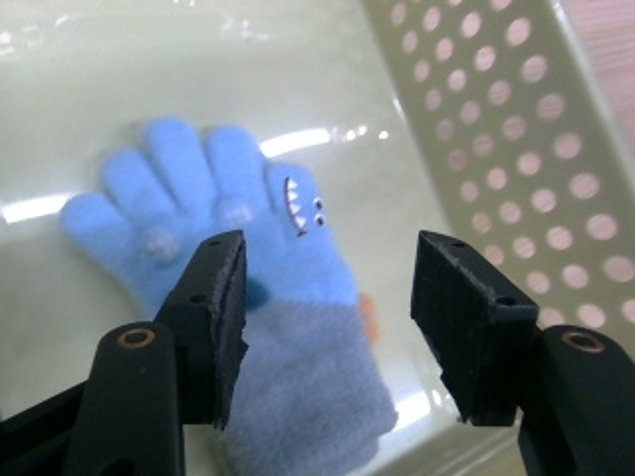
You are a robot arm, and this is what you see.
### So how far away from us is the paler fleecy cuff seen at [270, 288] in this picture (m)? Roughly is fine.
0.15 meters

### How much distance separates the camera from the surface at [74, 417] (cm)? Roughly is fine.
6 centimeters

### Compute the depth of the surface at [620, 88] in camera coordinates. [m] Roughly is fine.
0.30 meters

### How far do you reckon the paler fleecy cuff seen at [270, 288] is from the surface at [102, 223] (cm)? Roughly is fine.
6 centimeters

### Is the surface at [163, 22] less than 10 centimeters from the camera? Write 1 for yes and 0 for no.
0

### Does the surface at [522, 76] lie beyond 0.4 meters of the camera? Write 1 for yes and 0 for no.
0

